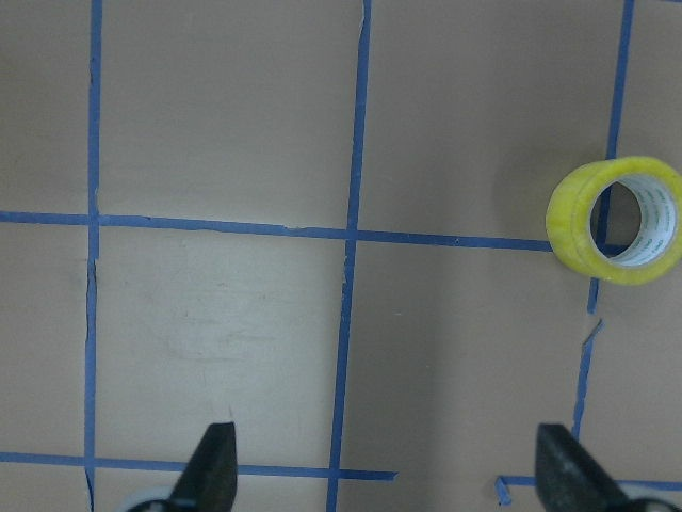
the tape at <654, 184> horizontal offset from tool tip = Right 258 millimeters
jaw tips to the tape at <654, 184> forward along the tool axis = 286 millimeters
